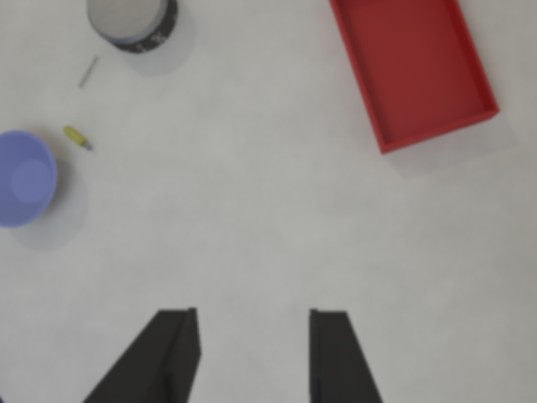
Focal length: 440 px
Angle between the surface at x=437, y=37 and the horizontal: 0°
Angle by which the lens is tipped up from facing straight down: 13°
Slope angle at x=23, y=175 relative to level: 0°
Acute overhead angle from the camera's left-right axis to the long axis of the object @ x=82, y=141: 38°
